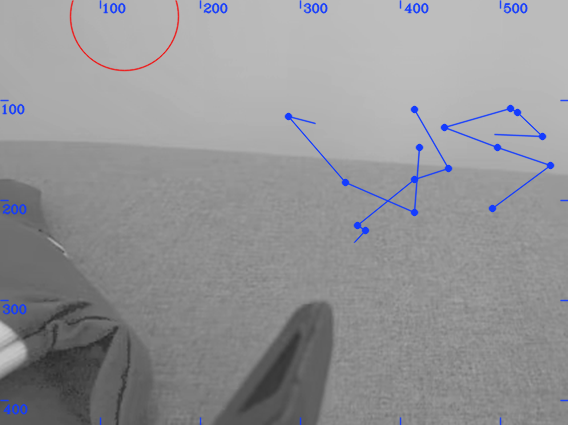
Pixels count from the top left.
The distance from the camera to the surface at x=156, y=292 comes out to 29.5 cm.
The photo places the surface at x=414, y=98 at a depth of 57.9 cm.
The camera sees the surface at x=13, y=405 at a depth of 20.8 cm.
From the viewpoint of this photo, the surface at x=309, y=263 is 31.0 cm away.
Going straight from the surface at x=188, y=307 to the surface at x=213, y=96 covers 34.6 cm.
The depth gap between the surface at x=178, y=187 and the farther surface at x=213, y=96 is 21.0 cm.
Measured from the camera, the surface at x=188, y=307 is 28.5 cm away.
